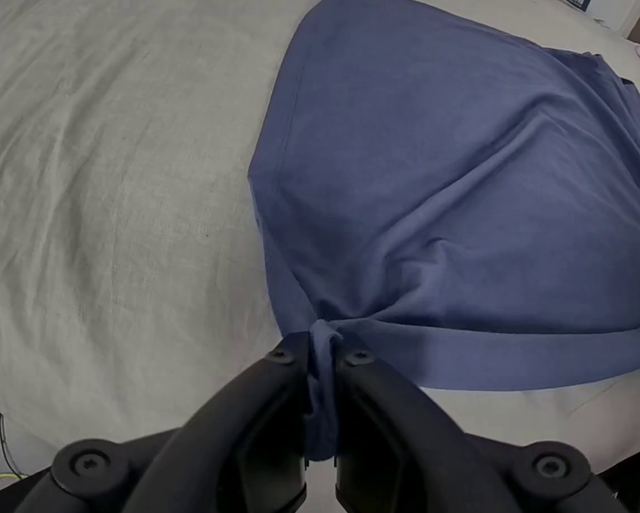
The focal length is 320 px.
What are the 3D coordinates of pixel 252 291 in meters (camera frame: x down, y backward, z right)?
(0.019, -0.164, -0.035)

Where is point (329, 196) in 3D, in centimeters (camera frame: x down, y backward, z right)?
(-3.6, -19.0, 0.6)

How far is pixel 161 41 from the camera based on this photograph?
0.757ft

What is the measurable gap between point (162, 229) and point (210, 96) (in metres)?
0.11

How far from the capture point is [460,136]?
224 mm

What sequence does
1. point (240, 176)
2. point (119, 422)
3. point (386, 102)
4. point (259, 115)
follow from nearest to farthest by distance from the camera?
point (119, 422), point (240, 176), point (259, 115), point (386, 102)

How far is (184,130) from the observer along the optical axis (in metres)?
0.20

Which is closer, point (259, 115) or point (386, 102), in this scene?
point (259, 115)

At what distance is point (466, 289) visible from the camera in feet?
0.57

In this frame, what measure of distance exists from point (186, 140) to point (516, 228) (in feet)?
0.78

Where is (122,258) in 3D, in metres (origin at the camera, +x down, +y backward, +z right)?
(0.005, -0.159, -0.111)

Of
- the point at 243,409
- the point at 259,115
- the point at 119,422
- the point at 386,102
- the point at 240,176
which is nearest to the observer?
the point at 243,409

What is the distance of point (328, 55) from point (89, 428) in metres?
0.32

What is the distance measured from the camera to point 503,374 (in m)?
0.16

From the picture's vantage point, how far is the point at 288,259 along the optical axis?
16.9 centimetres

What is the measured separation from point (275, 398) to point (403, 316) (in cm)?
10.0

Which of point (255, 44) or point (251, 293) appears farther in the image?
point (255, 44)

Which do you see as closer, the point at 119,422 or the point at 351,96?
the point at 119,422

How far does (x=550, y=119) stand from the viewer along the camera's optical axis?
260 mm

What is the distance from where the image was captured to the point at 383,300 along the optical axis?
167 mm

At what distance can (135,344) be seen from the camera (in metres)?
0.14

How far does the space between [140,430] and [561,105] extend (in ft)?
1.59

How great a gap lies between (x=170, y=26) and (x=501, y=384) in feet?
1.34
